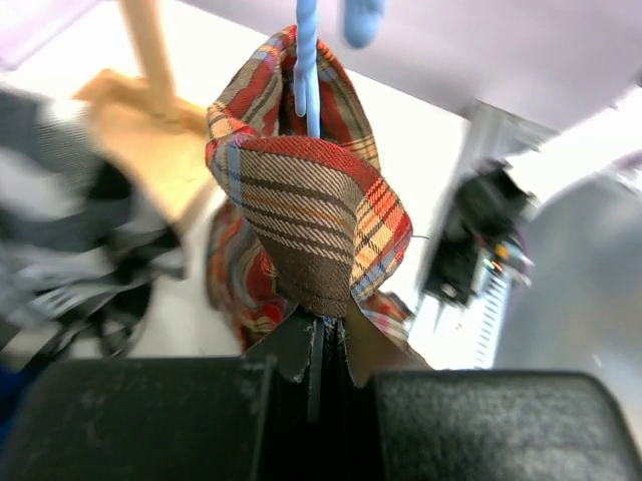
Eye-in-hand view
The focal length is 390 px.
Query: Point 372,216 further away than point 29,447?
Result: yes
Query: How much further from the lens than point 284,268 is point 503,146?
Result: With point 284,268 set to zero depth, point 503,146 sits at 0.585m.
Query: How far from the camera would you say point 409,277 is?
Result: Looking through the camera, point 409,277 is about 0.553m away.
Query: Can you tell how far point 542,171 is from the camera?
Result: From the lens, point 542,171 is about 0.456m away.
